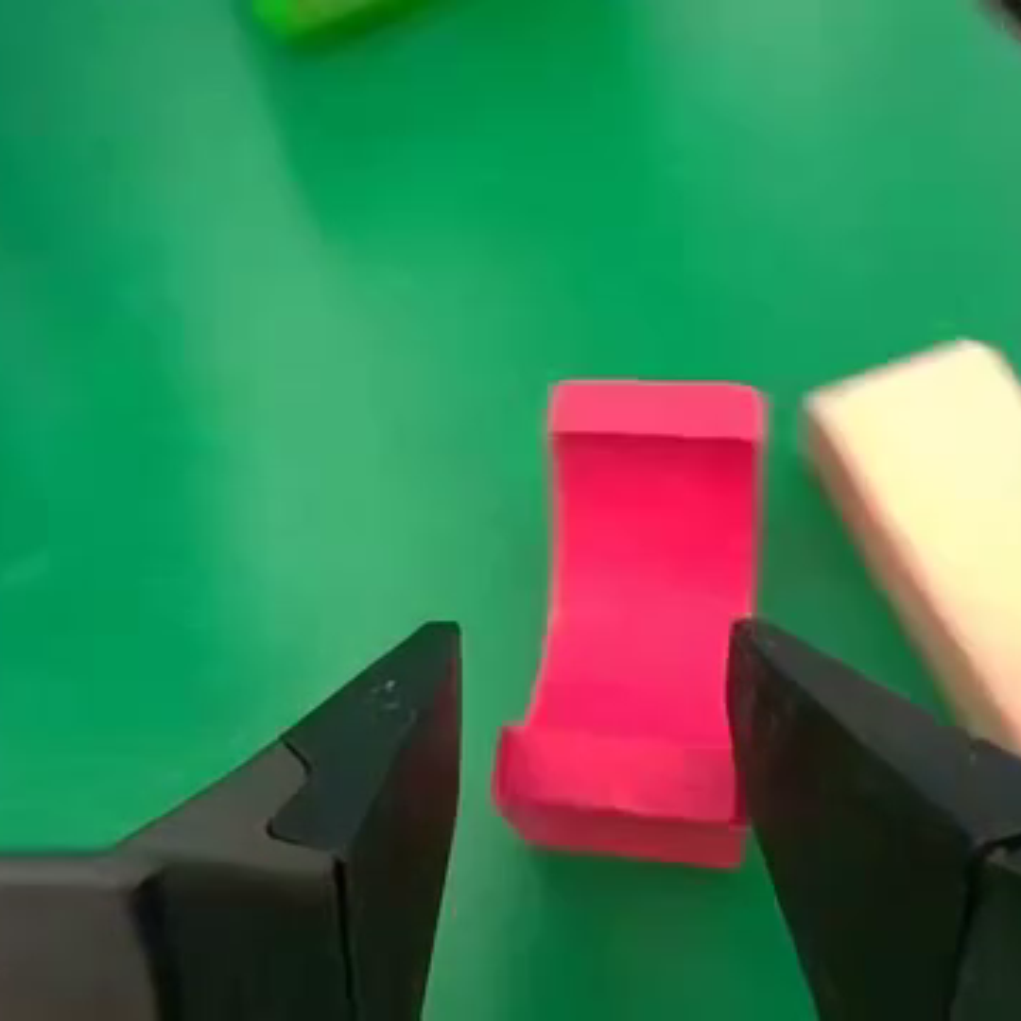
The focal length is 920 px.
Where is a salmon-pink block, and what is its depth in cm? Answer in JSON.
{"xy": [611, 764], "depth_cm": 11.4}
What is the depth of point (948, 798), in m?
0.07
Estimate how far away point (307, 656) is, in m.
0.16
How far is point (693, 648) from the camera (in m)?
0.13
